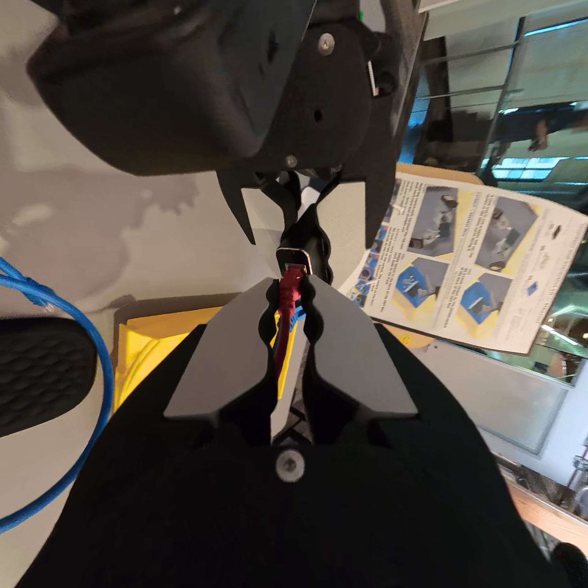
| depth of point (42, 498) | 0.6 ft |
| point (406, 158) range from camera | 10.4 ft |
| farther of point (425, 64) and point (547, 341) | point (547, 341) |
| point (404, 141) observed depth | 9.7 ft |
